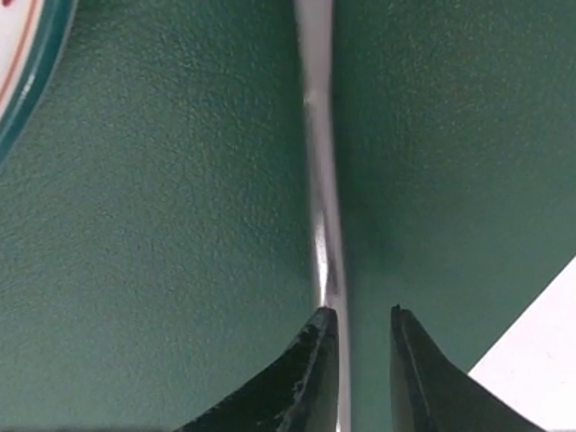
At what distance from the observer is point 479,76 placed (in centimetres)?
13.7

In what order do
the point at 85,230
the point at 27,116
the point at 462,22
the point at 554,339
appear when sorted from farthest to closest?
the point at 554,339
the point at 85,230
the point at 462,22
the point at 27,116

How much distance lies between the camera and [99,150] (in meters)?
0.144

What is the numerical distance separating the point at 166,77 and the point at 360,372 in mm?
97

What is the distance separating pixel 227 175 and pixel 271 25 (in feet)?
0.115

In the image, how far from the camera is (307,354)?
109mm

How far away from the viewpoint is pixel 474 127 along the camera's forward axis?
143 mm

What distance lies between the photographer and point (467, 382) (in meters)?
0.095

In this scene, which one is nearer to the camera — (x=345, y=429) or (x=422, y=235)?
(x=422, y=235)

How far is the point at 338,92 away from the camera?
13.9 centimetres

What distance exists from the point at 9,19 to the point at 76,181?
0.172 feet

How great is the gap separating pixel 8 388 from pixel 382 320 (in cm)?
10.2

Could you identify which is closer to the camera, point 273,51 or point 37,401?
point 273,51

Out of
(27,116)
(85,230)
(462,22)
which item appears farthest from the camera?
(85,230)

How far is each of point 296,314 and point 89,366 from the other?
0.057 metres

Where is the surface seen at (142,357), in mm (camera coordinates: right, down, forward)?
(-38, 38, 175)

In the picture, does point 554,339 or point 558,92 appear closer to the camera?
point 558,92

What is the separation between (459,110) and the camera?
14.1 cm

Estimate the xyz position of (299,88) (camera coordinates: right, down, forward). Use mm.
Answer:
(3, -27, 138)

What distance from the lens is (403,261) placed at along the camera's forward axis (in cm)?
16.1

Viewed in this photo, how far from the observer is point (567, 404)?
19.2 centimetres

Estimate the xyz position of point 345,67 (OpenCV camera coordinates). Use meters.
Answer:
(0.013, -0.031, 0.136)

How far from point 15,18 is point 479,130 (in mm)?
94
